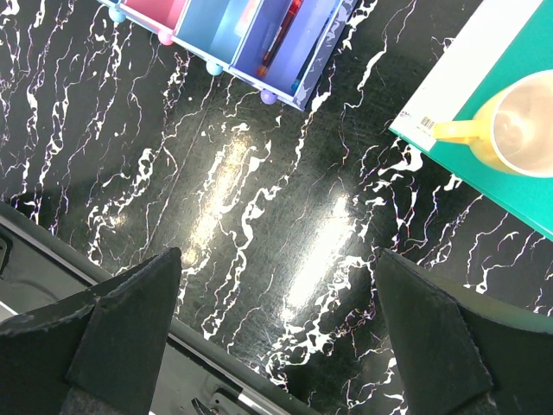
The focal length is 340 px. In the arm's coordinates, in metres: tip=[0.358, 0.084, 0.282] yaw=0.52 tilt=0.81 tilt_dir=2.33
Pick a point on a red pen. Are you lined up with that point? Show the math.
Red pen: pixel (287, 23)
Where the gripper would land, going straight down: (333, 207)
Offset right in the image ≈ -0.050 m
Offset up in the image ≈ 0.212 m
Image right, in the arm's axes = (cos(yaw), sin(yaw)) = (cos(0.52), sin(0.52)) = (0.868, 0.497)
Image up, in the arm's axes = (-sin(yaw), cos(yaw)) = (-0.497, 0.868)
Move = offset right × image right + offset up × image up = -0.050 × (0.868, 0.497) + 0.212 × (-0.497, 0.868) = (-0.149, 0.159) m
Goal = tip + move = (0.358, 0.084) + (-0.149, 0.159) = (0.209, 0.243) m
Distance to move = √((-0.149)² + 0.159²) = 0.218 m
Lined up (within 0.02 m)? 0.218 ≥ 0.02, so no
